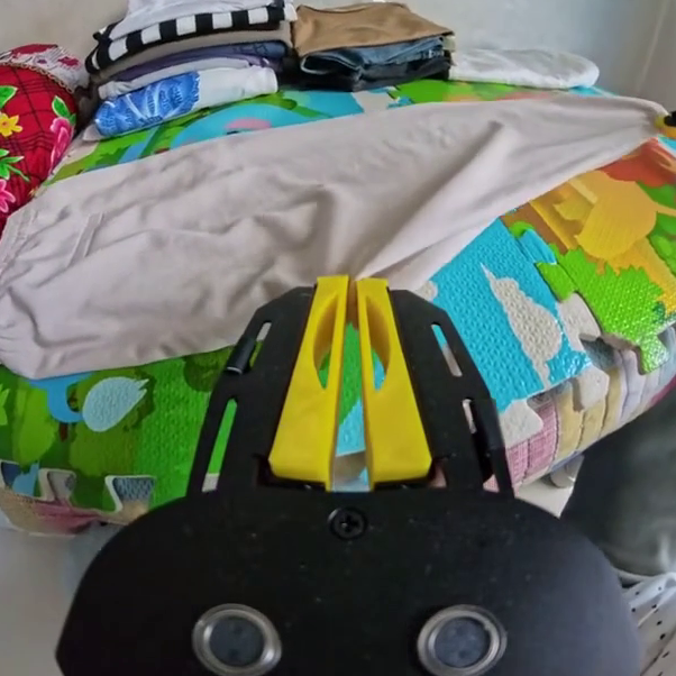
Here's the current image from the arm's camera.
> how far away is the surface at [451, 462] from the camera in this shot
0.066 m
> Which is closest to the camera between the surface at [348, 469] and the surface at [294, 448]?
the surface at [294, 448]
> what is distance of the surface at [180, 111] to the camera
0.495 m
